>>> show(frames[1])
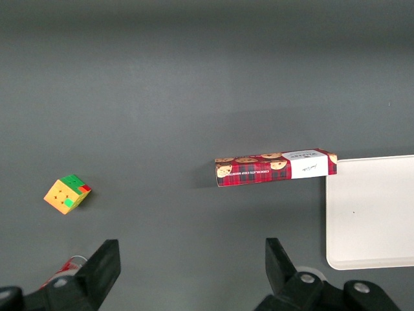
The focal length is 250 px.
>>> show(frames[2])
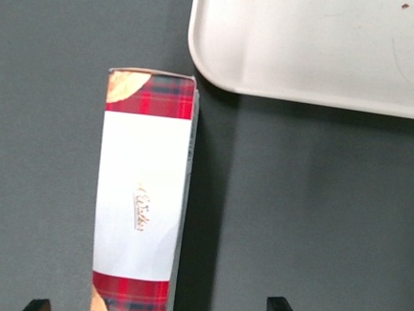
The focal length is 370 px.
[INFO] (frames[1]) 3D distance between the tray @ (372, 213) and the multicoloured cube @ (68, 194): 0.681 meters
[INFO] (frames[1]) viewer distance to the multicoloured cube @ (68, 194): 0.529 meters
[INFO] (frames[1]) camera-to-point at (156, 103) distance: 0.554 meters
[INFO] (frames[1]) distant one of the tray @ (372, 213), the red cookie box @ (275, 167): The tray
